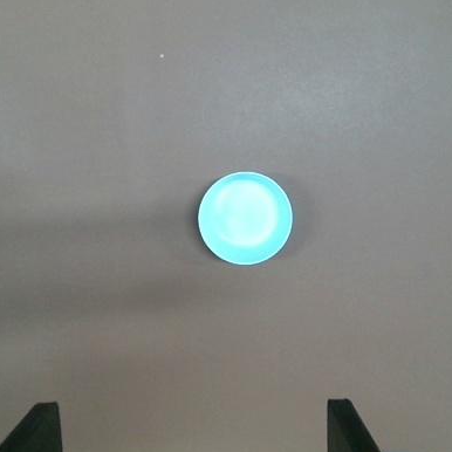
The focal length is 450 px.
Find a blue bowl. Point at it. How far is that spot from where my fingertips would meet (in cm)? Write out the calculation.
Where the fingertips would meet: at (194, 408), depth ≈ 16.4 cm
Blue bowl: at (246, 209), depth ≈ 61.0 cm
Forward = object depth - fingertip depth = 61.0 - 16.4 = 44.6 cm
Right of the fingertips ≈ 4.1 cm
Down from the fingertips ≈ -10.5 cm
Straight-line distance = √(forward² + right² + down²) = √(44.6² + 4.1² + (-10.5)²) = 46.0 cm
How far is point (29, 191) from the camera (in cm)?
61.9
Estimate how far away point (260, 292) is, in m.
0.647
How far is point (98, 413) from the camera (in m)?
0.691
